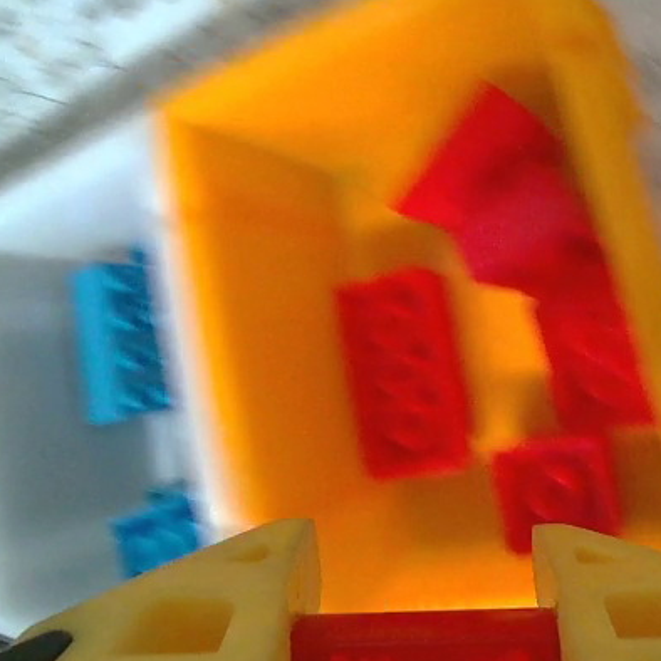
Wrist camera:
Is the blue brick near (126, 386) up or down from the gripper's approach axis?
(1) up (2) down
(2) down
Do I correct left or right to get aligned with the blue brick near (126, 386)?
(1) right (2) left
(2) left
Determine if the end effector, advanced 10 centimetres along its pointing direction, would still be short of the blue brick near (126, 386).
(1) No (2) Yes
(2) Yes
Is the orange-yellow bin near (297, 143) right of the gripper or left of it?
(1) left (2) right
(1) left
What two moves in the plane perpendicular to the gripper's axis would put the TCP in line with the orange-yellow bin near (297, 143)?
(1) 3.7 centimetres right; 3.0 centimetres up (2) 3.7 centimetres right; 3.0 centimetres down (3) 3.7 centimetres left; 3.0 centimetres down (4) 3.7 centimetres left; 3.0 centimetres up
(4) 3.7 centimetres left; 3.0 centimetres up
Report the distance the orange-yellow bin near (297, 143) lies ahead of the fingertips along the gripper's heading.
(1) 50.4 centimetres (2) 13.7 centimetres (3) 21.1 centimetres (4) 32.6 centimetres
(2) 13.7 centimetres
